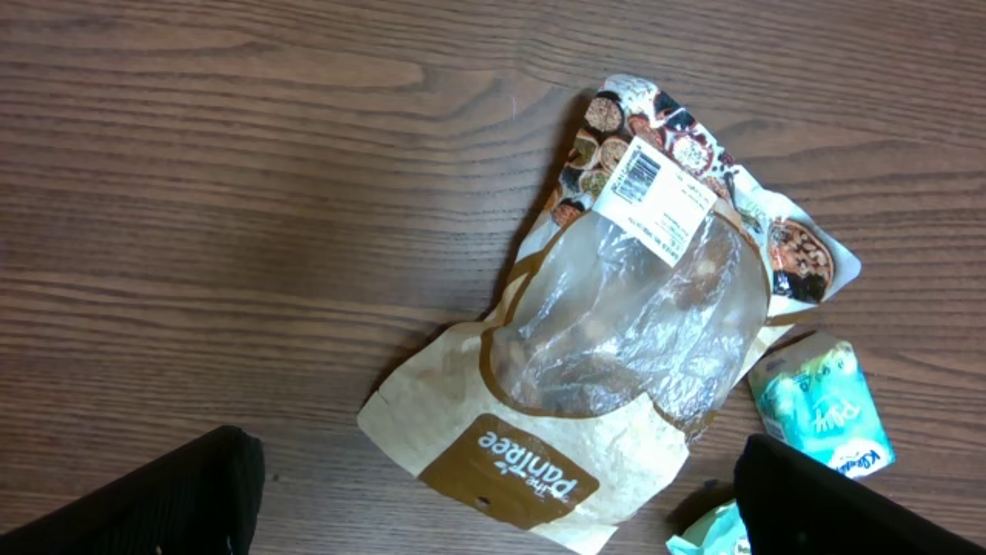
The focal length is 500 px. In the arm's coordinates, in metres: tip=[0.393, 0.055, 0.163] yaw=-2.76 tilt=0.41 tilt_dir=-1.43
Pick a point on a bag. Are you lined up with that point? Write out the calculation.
Bag: pixel (543, 413)
Going straight down, the gripper lands at: (461, 326)
Offset right in the image ≈ 0.034 m
Offset up in the image ≈ -0.033 m
Image right, in the arm's axes = (cos(yaw), sin(yaw)) = (cos(-2.76), sin(-2.76)) = (-0.928, -0.372)
Image up, in the arm's axes = (-sin(yaw), cos(yaw)) = (0.372, -0.928)
Move = offset right * image right + offset up * image up = 0.034 * (-0.928, -0.372) + (-0.033) * (0.372, -0.928) = (-0.044, 0.018) m
Target = tip + move = (0.393, 0.055) + (-0.044, 0.018) = (0.349, 0.073) m
Distance to move = sqrt((-0.044)^2 + 0.018^2) = 0.048 m
Lined up (within 0.02 m)? 0.048 >= 0.02, so no
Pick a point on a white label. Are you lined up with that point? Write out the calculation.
White label: pixel (655, 201)
Going straight down, the gripper lands at: (461, 326)
Offset right in the image ≈ 0.082 m
Offset up in the image ≈ 0.061 m
Image right, in the arm's axes = (cos(yaw), sin(yaw)) = (cos(-2.76), sin(-2.76)) = (-0.928, -0.372)
Image up, in the arm's axes = (-sin(yaw), cos(yaw)) = (0.372, -0.928)
Move = offset right * image right + offset up * image up = 0.082 * (-0.928, -0.372) + 0.061 * (0.372, -0.928) = (-0.053, -0.087) m
Target = tip + move = (0.393, 0.055) + (-0.053, -0.087) = (0.340, -0.032) m
Distance to move = sqrt((-0.053)^2 + (-0.087)^2) = 0.102 m
Lined up (within 0.02 m)? 0.102 >= 0.02, so no
